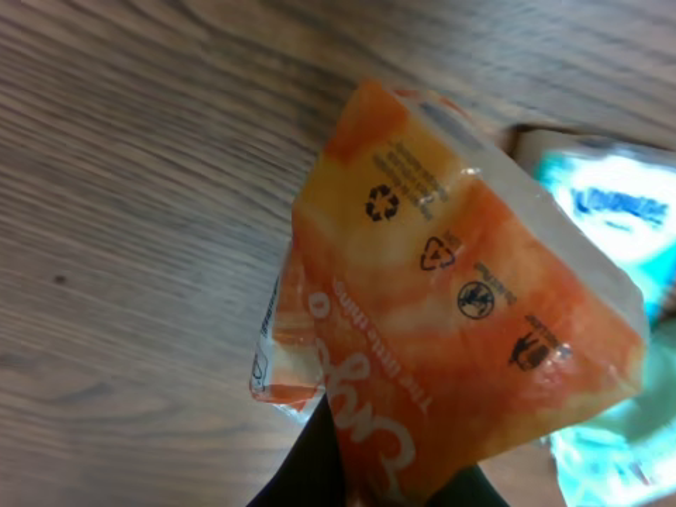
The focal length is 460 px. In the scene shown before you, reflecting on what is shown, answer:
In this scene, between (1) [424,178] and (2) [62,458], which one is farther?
(2) [62,458]

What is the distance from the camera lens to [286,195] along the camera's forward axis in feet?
0.50

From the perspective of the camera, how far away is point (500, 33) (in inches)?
4.80

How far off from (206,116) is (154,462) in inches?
6.63

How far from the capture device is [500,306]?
0.06 metres

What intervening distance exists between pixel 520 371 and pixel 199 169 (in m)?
0.12

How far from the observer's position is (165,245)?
0.17 metres

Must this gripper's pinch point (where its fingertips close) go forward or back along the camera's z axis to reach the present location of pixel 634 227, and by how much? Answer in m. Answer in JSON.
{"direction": "forward", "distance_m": 0.017}

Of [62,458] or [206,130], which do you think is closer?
[206,130]

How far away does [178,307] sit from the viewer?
17.8cm

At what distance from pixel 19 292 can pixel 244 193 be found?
0.327ft

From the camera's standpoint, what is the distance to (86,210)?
0.16 metres

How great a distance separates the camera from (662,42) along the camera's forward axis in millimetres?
117

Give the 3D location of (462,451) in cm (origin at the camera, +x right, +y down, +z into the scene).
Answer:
(1.6, 2.6, 5.9)

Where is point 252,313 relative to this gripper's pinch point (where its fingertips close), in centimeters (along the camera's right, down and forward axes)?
(-4.0, -1.2, 8.1)

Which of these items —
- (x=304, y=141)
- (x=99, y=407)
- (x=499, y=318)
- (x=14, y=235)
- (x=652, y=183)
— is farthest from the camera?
(x=99, y=407)

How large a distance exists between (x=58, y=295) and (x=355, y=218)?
0.500ft

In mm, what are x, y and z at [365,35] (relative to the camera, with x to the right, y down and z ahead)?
(8, -60, 127)

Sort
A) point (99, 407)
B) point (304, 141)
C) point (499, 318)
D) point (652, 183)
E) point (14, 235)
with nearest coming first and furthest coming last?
point (499, 318) < point (652, 183) < point (304, 141) < point (14, 235) < point (99, 407)

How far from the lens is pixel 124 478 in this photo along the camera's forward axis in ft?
0.76

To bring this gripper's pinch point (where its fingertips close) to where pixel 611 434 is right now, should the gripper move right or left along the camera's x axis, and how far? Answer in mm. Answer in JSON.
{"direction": "right", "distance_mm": 87}

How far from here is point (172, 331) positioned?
184 millimetres

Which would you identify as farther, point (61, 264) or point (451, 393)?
point (61, 264)

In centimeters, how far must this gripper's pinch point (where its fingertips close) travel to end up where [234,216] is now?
8.9

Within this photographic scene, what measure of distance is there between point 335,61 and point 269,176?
1.63 inches

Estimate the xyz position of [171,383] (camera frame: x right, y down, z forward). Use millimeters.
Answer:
(-69, 54, 198)
